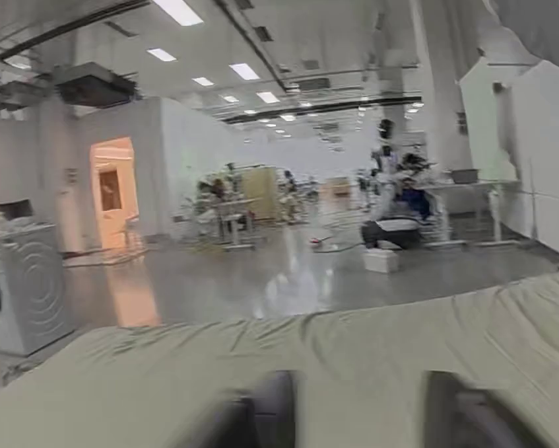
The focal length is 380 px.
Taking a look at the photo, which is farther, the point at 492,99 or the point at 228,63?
the point at 228,63

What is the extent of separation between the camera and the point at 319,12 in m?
7.28

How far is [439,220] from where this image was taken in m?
5.05

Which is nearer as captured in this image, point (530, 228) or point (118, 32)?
point (530, 228)

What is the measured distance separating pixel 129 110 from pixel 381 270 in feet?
20.55

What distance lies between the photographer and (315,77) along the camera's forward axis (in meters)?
7.84

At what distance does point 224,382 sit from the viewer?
2.797ft

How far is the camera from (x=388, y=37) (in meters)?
7.00

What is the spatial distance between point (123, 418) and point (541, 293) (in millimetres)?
1224

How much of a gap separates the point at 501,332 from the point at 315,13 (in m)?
8.11

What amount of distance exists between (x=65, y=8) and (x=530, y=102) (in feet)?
26.52

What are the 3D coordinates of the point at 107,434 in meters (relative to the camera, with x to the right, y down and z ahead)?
(-0.372, 0.423, 0.659)

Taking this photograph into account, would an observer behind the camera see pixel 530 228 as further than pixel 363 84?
No

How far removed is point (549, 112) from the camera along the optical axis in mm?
2526

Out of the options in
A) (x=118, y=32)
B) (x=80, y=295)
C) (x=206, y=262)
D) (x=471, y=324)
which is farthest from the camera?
(x=118, y=32)

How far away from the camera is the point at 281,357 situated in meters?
0.94

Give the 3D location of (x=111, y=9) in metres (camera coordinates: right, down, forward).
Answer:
(-2.600, -3.023, 4.654)

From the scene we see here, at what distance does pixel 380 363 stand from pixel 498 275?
2.38m

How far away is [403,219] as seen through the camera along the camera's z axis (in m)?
4.23

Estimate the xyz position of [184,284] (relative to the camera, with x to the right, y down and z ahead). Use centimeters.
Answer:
(-107.7, 66.8, 414.1)

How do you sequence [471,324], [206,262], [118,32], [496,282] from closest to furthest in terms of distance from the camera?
[471,324] → [496,282] → [206,262] → [118,32]

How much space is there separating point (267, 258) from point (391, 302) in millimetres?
2519

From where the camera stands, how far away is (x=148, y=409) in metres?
0.75
